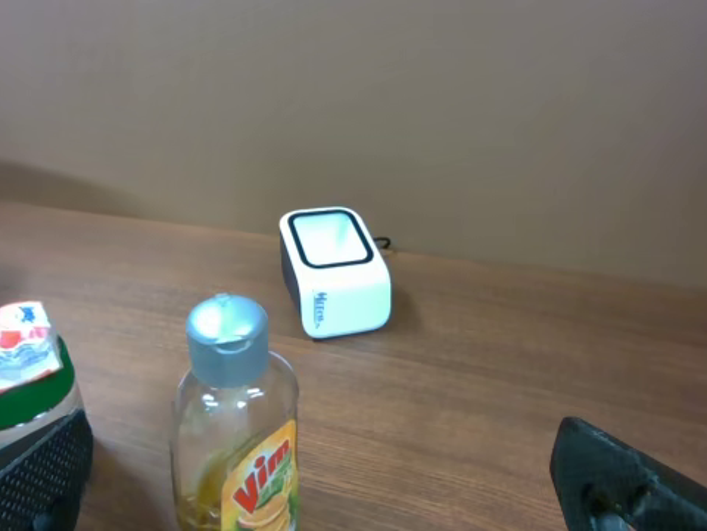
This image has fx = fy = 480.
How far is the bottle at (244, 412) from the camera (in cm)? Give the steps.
Physical span: about 5.1 cm
Edge pixels: (174, 412), (296, 412)
Span in pixels = 296 - 174 = 122 px
Depth = focal length * physical span / span in pixels = 480 * 5.1 / 122 = 20.1 cm
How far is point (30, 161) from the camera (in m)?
0.75
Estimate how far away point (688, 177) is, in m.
0.51
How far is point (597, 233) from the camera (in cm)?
56.0
